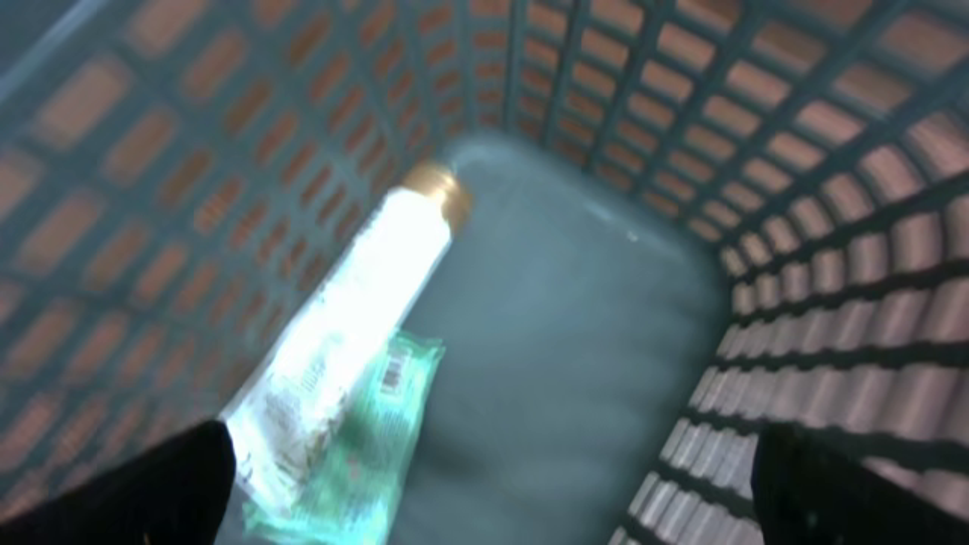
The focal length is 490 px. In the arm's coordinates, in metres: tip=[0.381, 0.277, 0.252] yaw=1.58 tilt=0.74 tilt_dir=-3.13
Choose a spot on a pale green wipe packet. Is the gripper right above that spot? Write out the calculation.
Pale green wipe packet: at (344, 509)
Spot straight below the gripper: (484, 425)
Gap right in the picture: about -0.077 m
Gap up in the picture: about -0.045 m
Picture right, in the arm's axes = (cos(yaw), sin(yaw)) = (cos(1.58), sin(1.58)) = (-0.009, 1.000)
Picture up, in the arm's axes = (-sin(yaw), cos(yaw)) = (-1.000, -0.009)
Move = gap right * picture right + gap up * picture up = -0.077 * (-0.009, 1.000) + (-0.045) * (-1.000, -0.009) = (0.046, -0.077) m
Goal = tip + move = (0.381, 0.277) + (0.046, -0.077) = (0.427, 0.200) m
Length of the move = sqrt(0.046^2 + (-0.077)^2) = 0.090 m
Lined up (within 0.02 m)? 0.090 >= 0.02, so no
